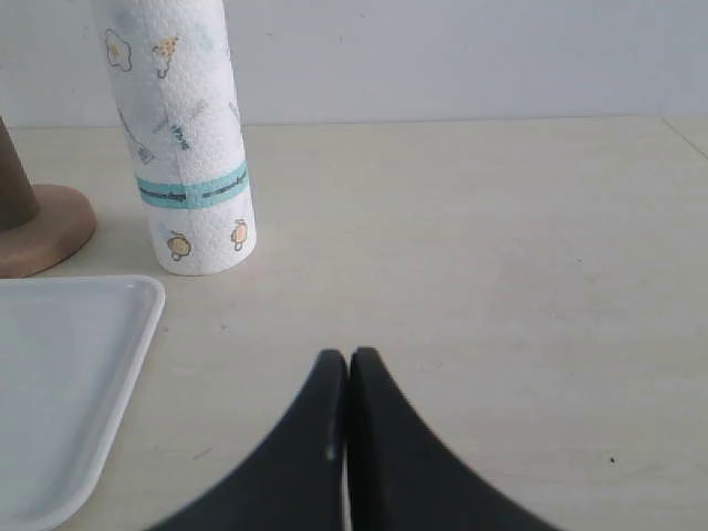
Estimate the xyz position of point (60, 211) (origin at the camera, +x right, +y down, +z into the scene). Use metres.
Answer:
(-0.254, -0.027, 0.478)

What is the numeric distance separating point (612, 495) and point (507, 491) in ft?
0.172

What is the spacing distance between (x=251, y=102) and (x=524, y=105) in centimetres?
32.1

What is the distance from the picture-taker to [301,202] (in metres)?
0.515

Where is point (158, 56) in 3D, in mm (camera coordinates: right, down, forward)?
(-118, -114, 336)

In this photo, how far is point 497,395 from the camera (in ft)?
1.081

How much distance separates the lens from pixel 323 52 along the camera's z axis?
610 millimetres

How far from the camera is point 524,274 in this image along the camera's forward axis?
16.52 inches

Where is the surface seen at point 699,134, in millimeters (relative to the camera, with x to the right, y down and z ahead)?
(385, -121, 611)

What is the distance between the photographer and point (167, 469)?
0.971ft

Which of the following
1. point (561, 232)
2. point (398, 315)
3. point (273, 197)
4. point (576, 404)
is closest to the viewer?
point (576, 404)

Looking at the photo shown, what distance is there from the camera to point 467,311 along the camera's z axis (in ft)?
1.274

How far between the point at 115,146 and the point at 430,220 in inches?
14.85

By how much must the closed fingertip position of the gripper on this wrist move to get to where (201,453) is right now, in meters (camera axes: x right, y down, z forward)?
(-0.082, 0.084, 0.183)

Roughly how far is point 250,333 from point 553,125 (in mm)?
450

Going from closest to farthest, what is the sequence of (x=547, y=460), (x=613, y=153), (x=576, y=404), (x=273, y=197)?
(x=547, y=460)
(x=576, y=404)
(x=273, y=197)
(x=613, y=153)

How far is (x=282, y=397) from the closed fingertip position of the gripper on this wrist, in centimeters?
22.4

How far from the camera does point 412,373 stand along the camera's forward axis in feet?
1.130

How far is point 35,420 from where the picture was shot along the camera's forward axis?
321mm

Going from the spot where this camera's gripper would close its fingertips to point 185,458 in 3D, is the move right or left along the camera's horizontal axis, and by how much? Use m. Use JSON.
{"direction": "left", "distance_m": 0.091}

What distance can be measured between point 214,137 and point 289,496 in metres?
0.338

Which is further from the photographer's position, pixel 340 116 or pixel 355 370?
pixel 340 116

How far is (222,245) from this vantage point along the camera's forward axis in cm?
41.8

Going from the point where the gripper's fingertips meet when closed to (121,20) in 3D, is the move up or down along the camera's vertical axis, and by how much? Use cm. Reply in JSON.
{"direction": "up", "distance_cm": 16.4}

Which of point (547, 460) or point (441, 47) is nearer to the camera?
point (547, 460)

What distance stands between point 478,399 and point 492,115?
41.8 cm

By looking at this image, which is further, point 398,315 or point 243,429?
point 398,315
